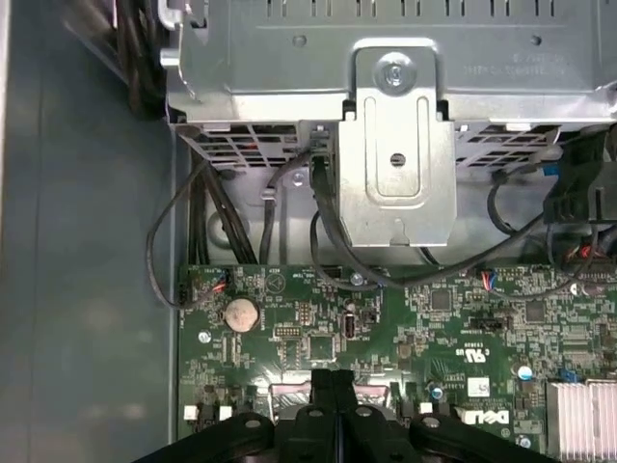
**Is the coin battery nearer to the camera than the metal drive cage, or the other way round?
a: the metal drive cage b: the coin battery**
a

**Edge to edge, how wide is the coin battery? Measure in m. Roughly is fine.**
0.02 m.

